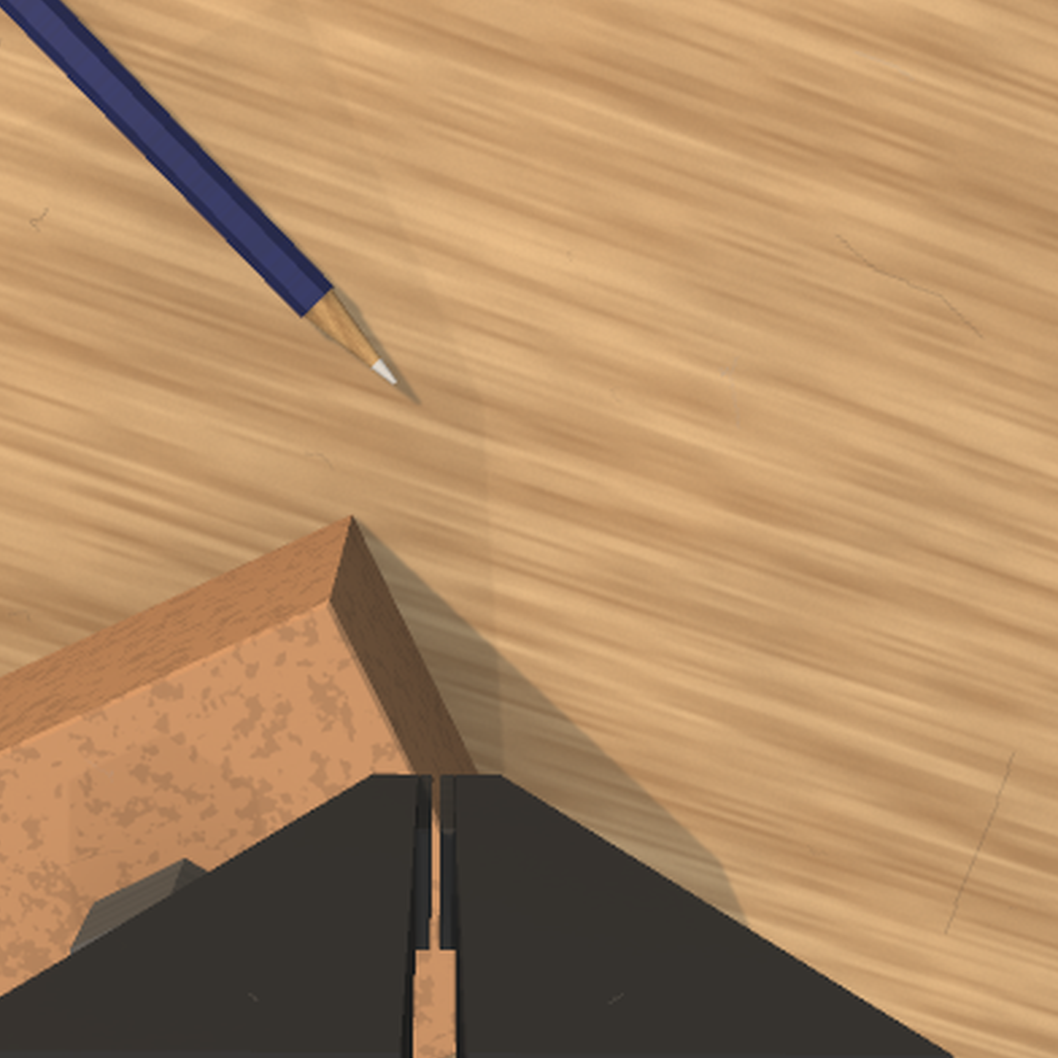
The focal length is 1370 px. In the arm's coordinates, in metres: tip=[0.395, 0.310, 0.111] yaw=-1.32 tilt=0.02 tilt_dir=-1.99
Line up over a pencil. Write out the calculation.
Pencil: pixel (125, 103)
Spot straight below the gripper: (427, 532)
Gap right in the image ~ -0.065 m
Gap up in the image ~ 0.094 m
Image right, in the arm's axes = (cos(yaw), sin(yaw)) = (cos(-1.32), sin(-1.32)) = (0.248, -0.969)
Image up, in the arm's axes = (-sin(yaw), cos(yaw)) = (0.969, 0.248)
Move = gap right * image right + gap up * image up = -0.065 * (0.248, -0.969) + 0.094 * (0.969, 0.248) = (0.075, 0.086) m
New position = tip + move = (0.395, 0.310) + (0.075, 0.086) = (0.470, 0.396) m
Length of the move = sqrt(0.075**2 + 0.086**2) = 0.114 m
Already lined up (within 0.02 m)? 0.114 >= 0.02, so no
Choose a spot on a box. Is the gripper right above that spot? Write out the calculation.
Box: pixel (112, 789)
Spot straight below the gripper: (427, 532)
Gap right in the image ~ -0.056 m
Gap up in the image ~ -0.030 m
Image right, in the arm's axes = (cos(yaw), sin(yaw)) = (cos(-1.32), sin(-1.32)) = (0.248, -0.969)
Image up, in the arm's axes = (-sin(yaw), cos(yaw)) = (0.969, 0.248)
Move = gap right * image right + gap up * image up = -0.056 * (0.248, -0.969) + (-0.030) * (0.969, 0.248) = (-0.043, 0.047) m
New position = tip + move = (0.395, 0.310) + (-0.043, 0.047) = (0.352, 0.357) m
Length of the move = sqrt((-0.043)**2 + 0.047**2) = 0.064 m
Lined up (within 0.02 m)? 0.064 >= 0.02, so no
